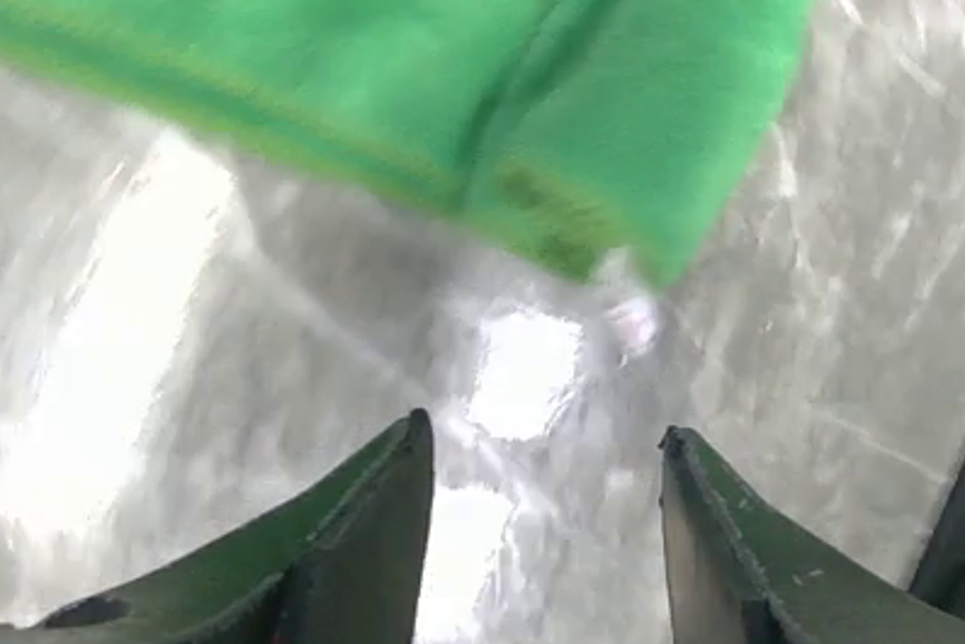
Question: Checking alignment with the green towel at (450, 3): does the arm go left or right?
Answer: left

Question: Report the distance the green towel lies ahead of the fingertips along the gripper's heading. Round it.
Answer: approximately 0.14 meters

